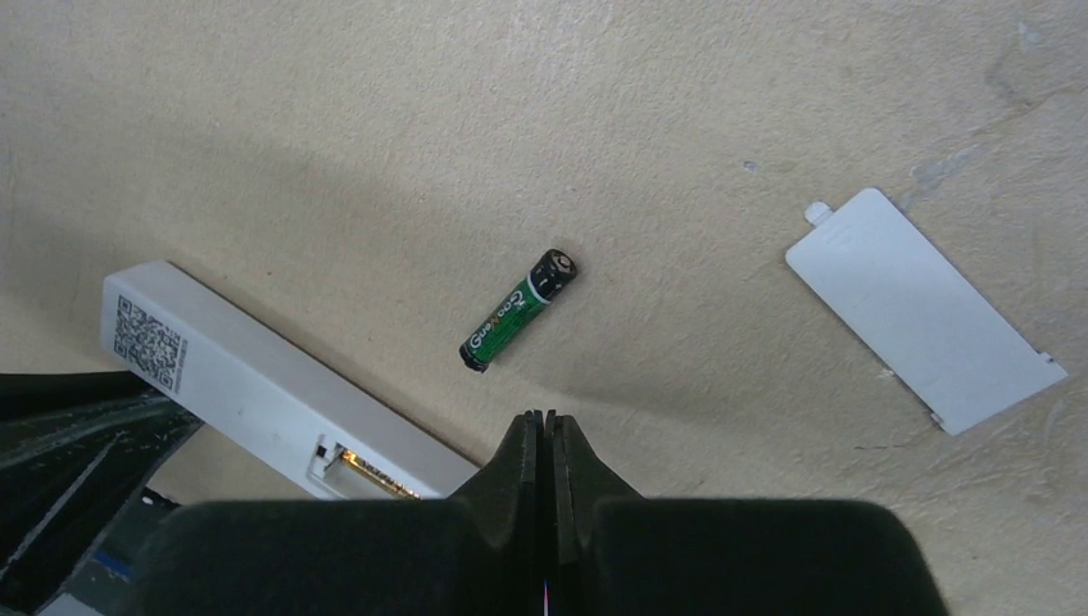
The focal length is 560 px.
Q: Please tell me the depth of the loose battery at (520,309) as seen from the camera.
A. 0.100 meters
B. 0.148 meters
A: B
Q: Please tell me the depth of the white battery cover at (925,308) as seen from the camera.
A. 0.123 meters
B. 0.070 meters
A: A
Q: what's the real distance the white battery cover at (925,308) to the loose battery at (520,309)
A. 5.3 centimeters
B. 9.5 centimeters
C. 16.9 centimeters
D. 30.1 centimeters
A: B
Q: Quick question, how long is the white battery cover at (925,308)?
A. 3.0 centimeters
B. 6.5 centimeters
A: B
